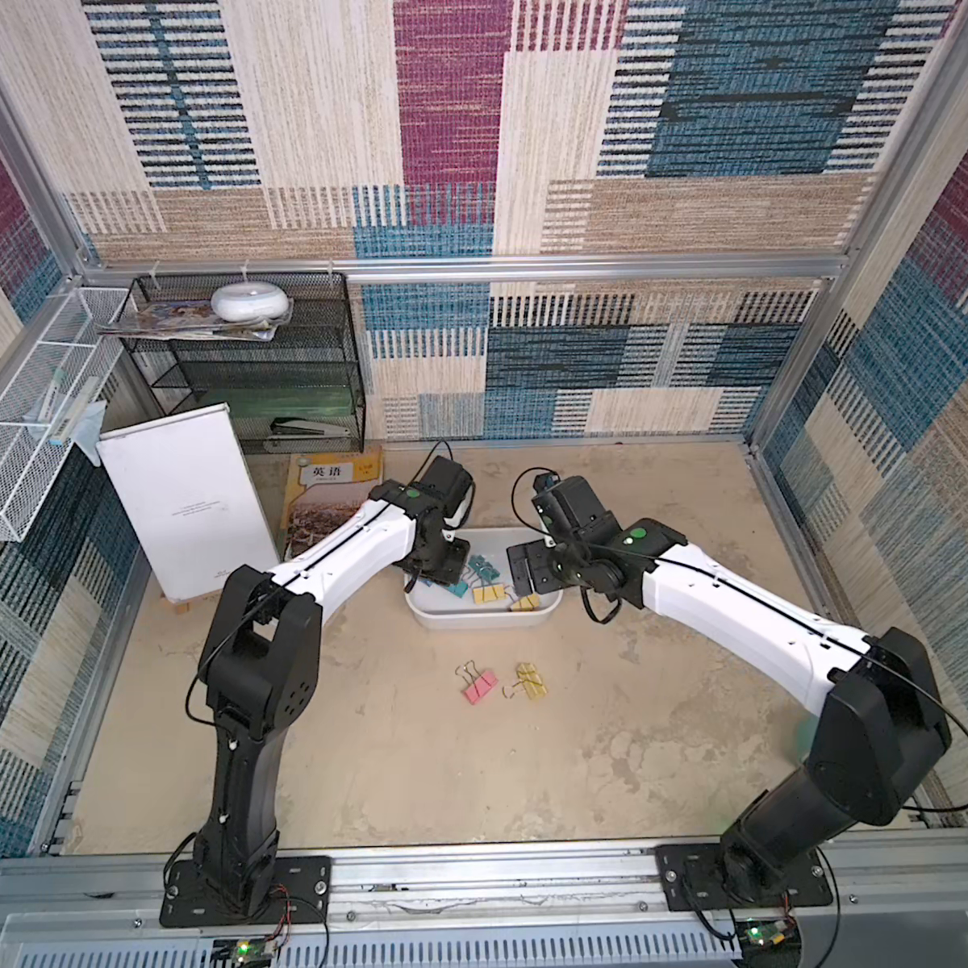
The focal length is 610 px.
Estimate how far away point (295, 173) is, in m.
0.853
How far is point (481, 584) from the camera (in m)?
1.010
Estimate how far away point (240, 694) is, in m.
0.537
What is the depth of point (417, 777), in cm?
83.8
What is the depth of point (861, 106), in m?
0.807
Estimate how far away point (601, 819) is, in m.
0.800
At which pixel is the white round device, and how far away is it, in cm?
(251, 302), 88.1 cm
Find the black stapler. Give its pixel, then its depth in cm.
(286, 424), 112.4 cm
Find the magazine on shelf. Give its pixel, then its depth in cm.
(197, 320), 91.7 cm
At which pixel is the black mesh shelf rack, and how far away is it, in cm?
(296, 391), 111.5 cm
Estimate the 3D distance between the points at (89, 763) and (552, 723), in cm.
65.3
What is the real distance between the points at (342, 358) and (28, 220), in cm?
49.1
